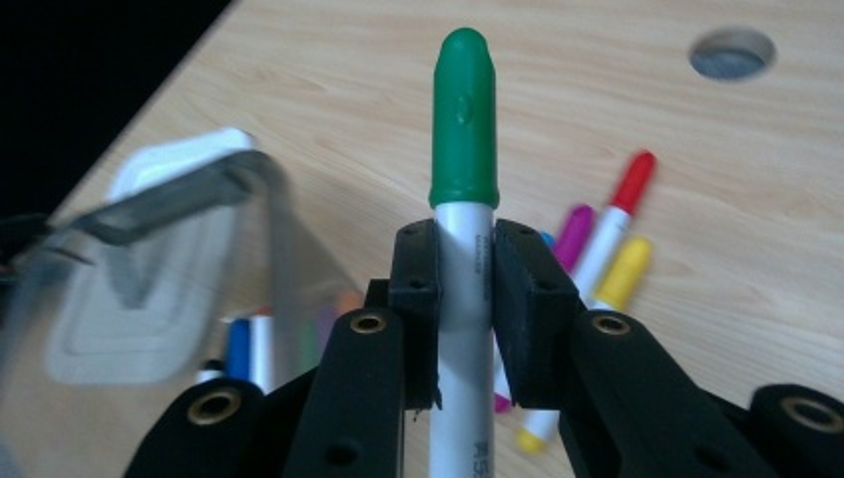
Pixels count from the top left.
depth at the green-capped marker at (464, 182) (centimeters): 10
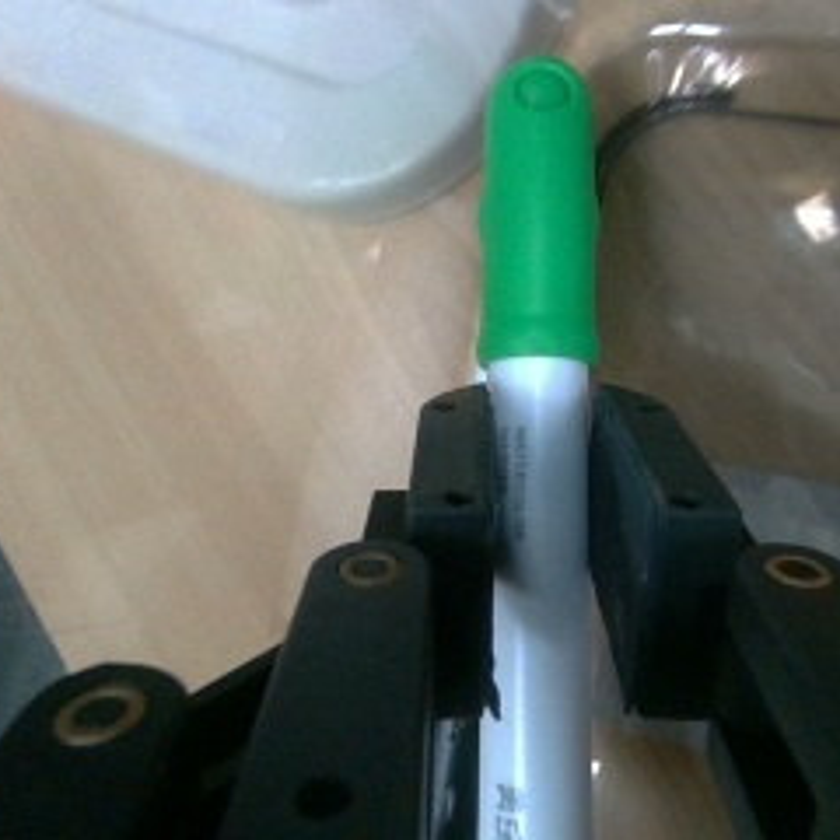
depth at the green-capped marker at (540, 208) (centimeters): 10
